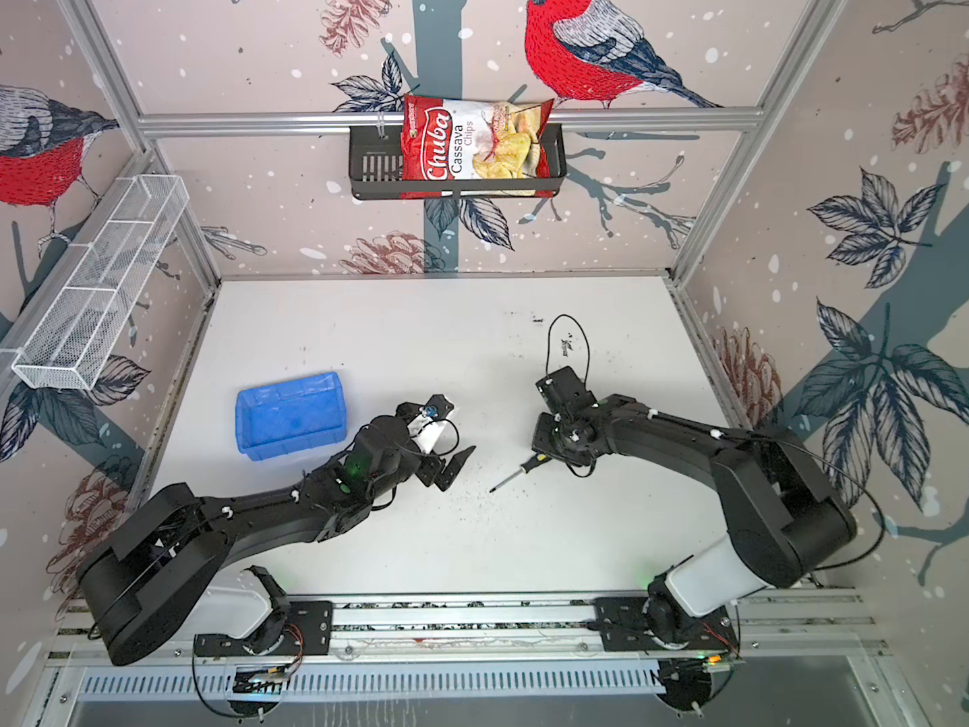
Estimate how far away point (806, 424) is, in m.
0.87
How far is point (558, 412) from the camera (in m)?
0.77
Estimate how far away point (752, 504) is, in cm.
45.4
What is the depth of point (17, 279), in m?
0.70
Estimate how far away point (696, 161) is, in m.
1.04
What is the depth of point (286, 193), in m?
1.11
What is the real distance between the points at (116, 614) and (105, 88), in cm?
85.5
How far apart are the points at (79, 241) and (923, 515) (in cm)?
129.9
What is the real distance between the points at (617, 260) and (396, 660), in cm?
99.0
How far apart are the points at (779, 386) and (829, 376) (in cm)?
13.1
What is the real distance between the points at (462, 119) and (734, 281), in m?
0.69
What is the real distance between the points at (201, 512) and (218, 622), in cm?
18.5
